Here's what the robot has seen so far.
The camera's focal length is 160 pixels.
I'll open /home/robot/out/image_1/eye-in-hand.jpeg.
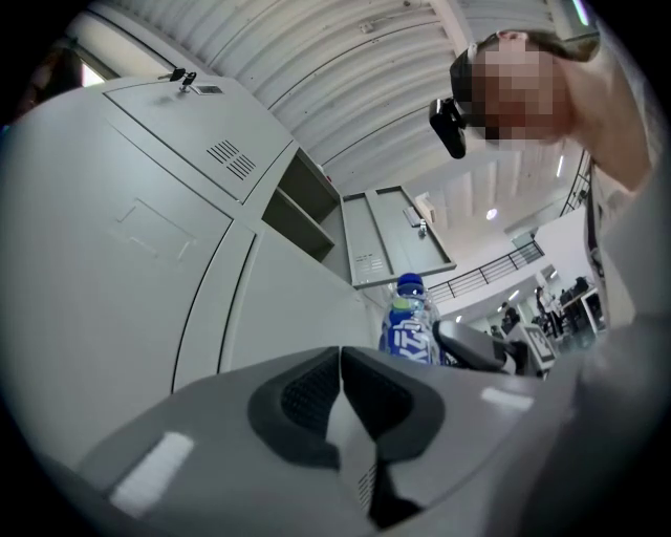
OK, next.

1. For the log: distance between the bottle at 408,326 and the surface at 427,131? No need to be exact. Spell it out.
one thousand eight hundred seventy-five millimetres
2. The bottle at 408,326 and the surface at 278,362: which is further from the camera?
the bottle at 408,326
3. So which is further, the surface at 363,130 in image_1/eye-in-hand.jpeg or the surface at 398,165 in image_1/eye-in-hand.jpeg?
the surface at 398,165 in image_1/eye-in-hand.jpeg
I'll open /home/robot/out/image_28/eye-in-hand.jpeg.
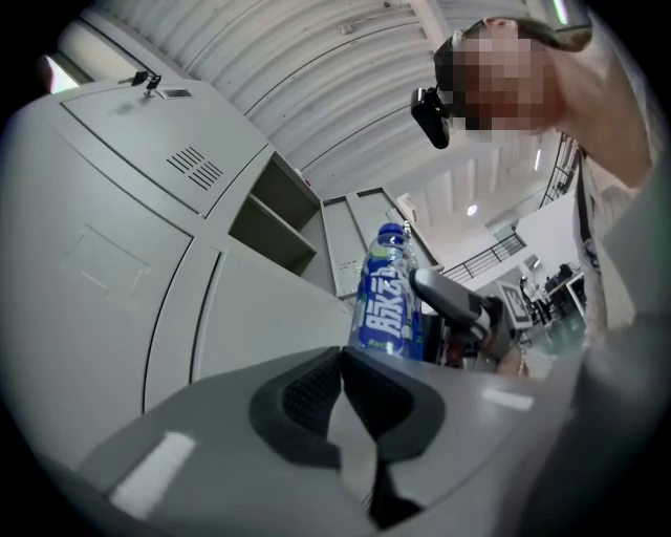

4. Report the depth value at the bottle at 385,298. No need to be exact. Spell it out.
one hundred thirty-six millimetres
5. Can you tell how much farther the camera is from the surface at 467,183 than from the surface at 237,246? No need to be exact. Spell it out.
three thousand two hundred thirty-three millimetres
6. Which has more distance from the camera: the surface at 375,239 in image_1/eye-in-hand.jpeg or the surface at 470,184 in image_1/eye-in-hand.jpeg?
the surface at 470,184 in image_1/eye-in-hand.jpeg
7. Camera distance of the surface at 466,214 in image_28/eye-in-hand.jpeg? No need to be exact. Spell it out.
four thousand three hundred fifty-one millimetres
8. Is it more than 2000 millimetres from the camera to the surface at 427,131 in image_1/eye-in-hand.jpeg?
no
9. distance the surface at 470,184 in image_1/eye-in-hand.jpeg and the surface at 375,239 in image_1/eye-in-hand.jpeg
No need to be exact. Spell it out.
four thousand seven hundred sixty-eight millimetres
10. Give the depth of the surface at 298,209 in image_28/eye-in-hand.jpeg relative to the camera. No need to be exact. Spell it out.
five hundred eighty millimetres
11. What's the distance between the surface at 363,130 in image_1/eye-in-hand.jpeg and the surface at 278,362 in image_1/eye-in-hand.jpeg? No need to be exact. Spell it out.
one thousand seven hundred six millimetres
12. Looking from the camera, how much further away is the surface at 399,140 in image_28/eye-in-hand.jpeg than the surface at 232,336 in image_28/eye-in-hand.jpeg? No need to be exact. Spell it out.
one thousand one hundred forty-three millimetres
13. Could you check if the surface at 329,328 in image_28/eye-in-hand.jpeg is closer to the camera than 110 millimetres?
no
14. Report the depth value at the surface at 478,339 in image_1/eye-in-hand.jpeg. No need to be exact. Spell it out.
one hundred fourteen millimetres
